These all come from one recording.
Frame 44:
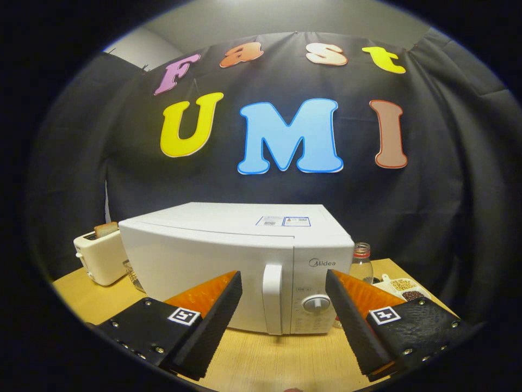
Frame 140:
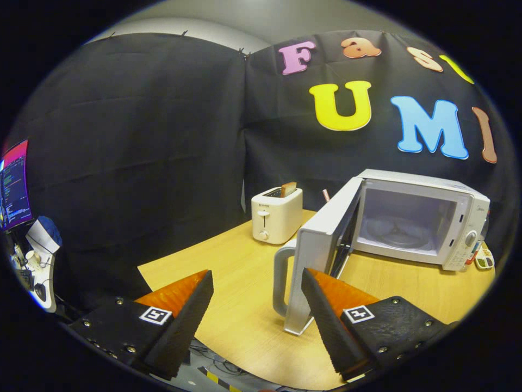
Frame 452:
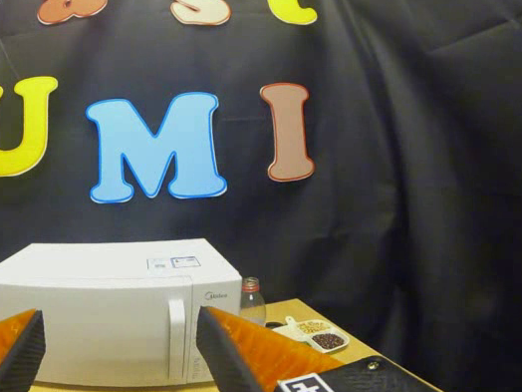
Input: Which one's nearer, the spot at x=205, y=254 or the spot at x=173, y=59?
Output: The spot at x=205, y=254
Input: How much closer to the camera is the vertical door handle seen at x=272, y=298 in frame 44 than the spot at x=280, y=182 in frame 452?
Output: 27 inches
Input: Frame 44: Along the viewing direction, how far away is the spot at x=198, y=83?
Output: Roughly 26 inches
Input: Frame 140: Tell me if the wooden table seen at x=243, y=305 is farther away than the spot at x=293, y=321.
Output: Yes
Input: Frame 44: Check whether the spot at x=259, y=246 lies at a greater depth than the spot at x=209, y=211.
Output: No
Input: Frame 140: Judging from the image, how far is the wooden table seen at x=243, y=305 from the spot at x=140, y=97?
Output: Roughly 37 inches
